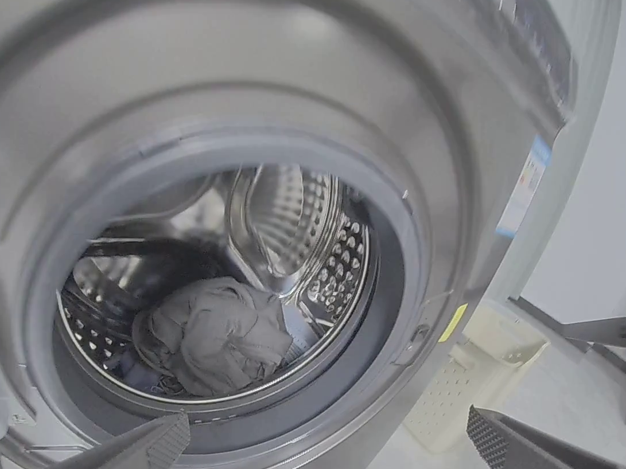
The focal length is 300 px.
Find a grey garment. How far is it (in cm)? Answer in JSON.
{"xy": [220, 336], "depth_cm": 34.3}
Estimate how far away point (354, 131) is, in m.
0.17
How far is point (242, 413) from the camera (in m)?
0.33
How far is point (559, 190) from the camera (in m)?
1.66
